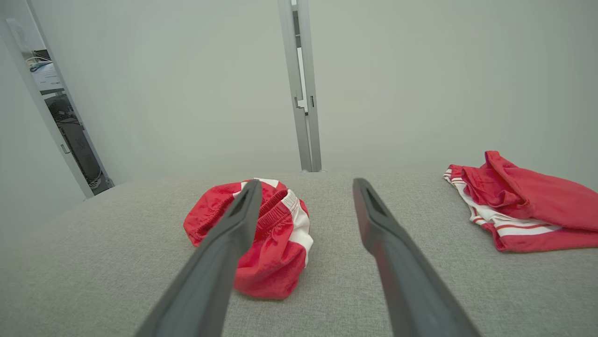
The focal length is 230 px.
(1) How far is point [54, 157] from the garment seen at [275, 243]?
Solution: 1012 millimetres
(2) How far is point [302, 142] from point [201, 169]?
Solution: 457 millimetres
(3) How far is point [507, 278] from point [444, 216]?
Solution: 109 millimetres
(4) How far is point [482, 124] from point [124, 326]?
Solution: 907 millimetres
(5) How far away does the garment seen at [275, 243] sit from the point where this was shot?
Solution: 241 millimetres
